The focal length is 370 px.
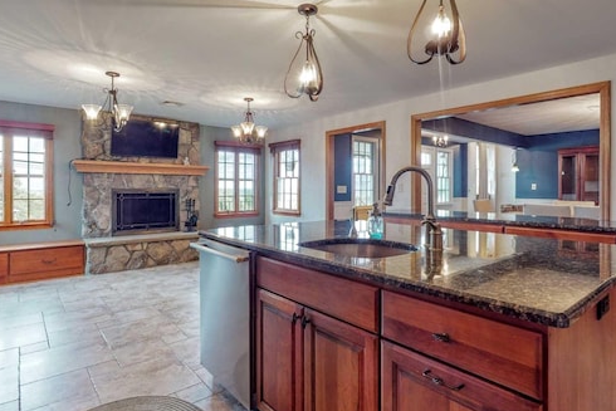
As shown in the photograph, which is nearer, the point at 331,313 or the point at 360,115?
the point at 331,313

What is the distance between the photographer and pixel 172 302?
395cm

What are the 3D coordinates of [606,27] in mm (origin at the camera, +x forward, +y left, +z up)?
(2468, -2109, 1262)

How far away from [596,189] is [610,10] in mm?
6570

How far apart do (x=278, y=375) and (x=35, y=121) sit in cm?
531

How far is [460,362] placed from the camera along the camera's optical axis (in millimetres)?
1022

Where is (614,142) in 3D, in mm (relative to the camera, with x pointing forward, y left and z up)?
(3020, -2606, 537)

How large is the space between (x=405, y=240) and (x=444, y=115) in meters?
2.91

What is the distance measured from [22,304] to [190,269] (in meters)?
2.03

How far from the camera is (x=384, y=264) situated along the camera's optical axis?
1293 mm

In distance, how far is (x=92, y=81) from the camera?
393 cm

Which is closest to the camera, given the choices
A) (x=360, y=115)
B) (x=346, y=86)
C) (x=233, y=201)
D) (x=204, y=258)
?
(x=204, y=258)

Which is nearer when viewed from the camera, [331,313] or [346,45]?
[331,313]

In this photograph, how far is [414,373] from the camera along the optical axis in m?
1.15

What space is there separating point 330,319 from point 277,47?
7.64 feet

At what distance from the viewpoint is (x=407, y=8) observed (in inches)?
89.3

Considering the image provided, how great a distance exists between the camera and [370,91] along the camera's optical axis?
167 inches

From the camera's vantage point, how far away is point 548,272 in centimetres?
116

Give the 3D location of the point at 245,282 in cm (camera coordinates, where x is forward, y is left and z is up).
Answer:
(189, 31, -39)

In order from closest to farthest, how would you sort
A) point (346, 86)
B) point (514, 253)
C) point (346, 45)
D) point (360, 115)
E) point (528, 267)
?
point (528, 267) → point (514, 253) → point (346, 45) → point (346, 86) → point (360, 115)

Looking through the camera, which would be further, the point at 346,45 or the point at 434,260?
the point at 346,45

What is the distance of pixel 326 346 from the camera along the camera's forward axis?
146 centimetres

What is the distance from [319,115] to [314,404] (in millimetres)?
4729
